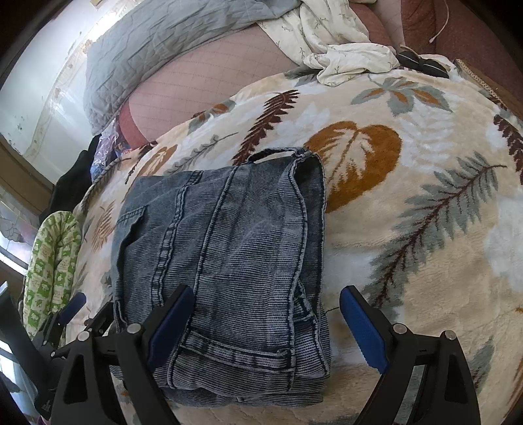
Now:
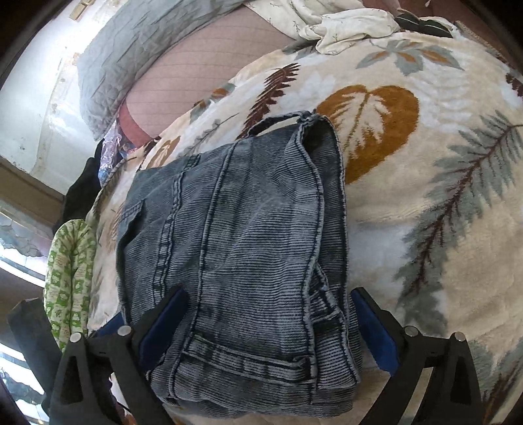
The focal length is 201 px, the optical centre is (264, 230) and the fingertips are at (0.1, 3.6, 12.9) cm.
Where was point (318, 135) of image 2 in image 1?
[308, 169]
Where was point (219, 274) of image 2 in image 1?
[217, 279]
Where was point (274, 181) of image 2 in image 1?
[266, 206]
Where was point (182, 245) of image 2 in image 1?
[182, 251]
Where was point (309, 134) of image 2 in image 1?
[300, 169]
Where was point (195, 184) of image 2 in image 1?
[198, 200]
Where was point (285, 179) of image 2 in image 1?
[276, 205]
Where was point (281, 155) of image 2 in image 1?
[274, 183]
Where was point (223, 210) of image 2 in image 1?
[221, 225]
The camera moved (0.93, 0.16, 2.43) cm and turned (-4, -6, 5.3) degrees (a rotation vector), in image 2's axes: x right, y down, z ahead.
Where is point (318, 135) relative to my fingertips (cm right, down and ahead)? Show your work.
In image 1: (308, 169)
Lens distortion: too large to triangulate
Estimated depth: about 12.2 cm
Right of the camera: about 3.7 cm
Down from the camera: about -6.4 cm
From the fingertips = (right, down, depth) - fingertips = (3.7, -6.4, 12.2) - (0.1, 3.6, 12.9) = (3.6, -10.0, -0.7) cm
Between the fingers? no
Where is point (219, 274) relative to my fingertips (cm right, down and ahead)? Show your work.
In image 1: (217, 279)
Lens distortion: small
Without the rotation = (217, 279) rotated by (4, 6, -5.3) degrees = (243, 267)
Parallax in x = 243 - 219 = 24 px
Pixels from centre = 243 - 264 = -21 px
Depth = (focal length * move right - pixels from centre * move ahead) / parallax = (201 * 0.93 - (-21) * 2.43) / 24 = (186.93 - (-51.03)) / 24 = 237.96 / 24 = 9.9 cm
Right of the camera: about -2.3 cm
Down from the camera: about 2.3 cm
From the fingertips = (right, down, depth) - fingertips = (-2.3, 2.3, 9.9) - (0.1, 3.6, 12.9) = (-2.4, -1.3, -3.0) cm
Between the fingers? no
